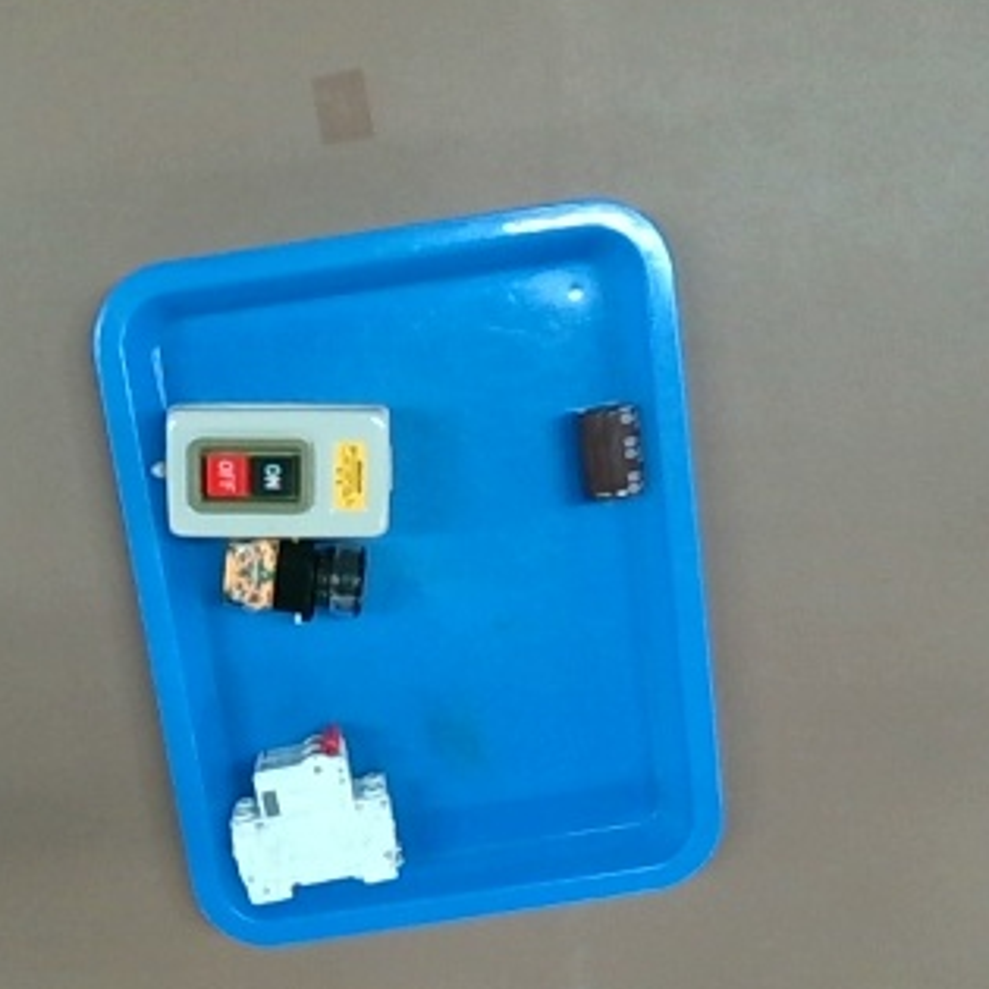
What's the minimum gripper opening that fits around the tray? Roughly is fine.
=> Approx. 261 mm.
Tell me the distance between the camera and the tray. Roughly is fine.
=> Approx. 600 mm.
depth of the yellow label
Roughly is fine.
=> Approx. 527 mm.
